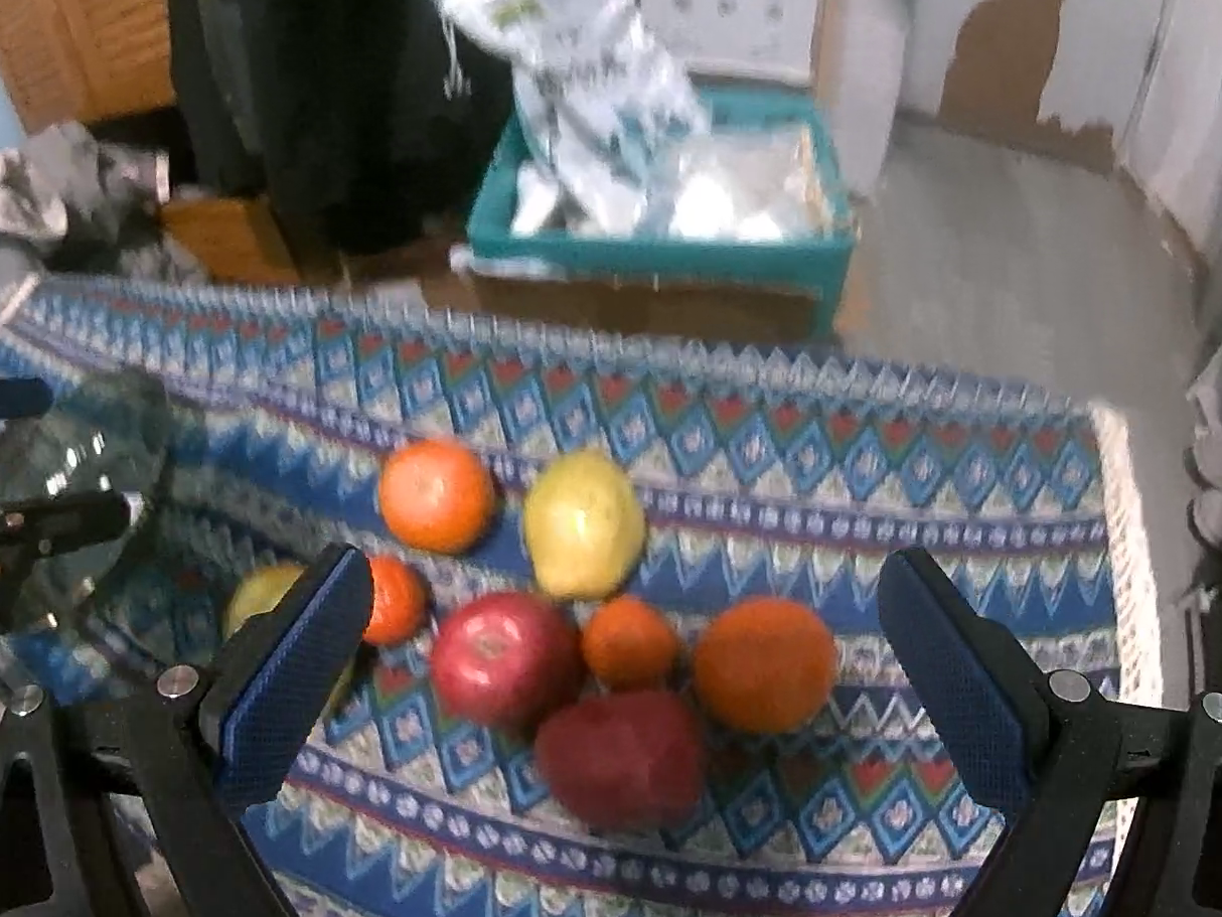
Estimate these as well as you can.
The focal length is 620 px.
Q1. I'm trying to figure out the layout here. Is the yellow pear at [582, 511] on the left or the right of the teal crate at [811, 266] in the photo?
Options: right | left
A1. left

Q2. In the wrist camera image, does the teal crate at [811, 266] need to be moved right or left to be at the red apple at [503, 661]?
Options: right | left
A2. left

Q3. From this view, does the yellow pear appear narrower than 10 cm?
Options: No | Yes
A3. Yes

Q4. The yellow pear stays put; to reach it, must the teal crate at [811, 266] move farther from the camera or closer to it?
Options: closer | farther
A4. closer

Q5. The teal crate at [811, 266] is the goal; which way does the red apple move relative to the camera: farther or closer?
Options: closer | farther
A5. farther

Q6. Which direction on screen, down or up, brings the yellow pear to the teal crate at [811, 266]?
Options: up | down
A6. up

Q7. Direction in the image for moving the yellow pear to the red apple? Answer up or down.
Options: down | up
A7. down

